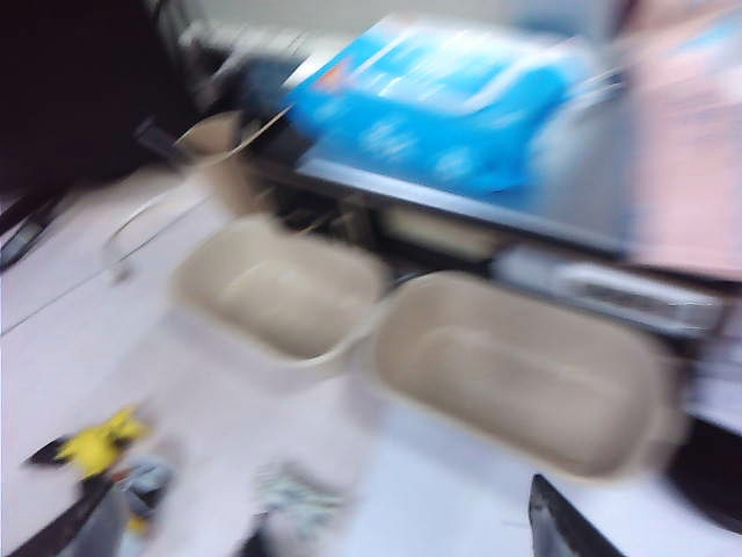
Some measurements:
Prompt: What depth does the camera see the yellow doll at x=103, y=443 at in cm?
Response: I'd estimate 37.6 centimeters.

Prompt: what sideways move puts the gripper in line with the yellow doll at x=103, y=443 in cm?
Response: It comes to 18.9 centimeters left.

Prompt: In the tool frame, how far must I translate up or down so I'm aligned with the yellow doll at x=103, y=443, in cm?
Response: Go 21.5 centimeters down.

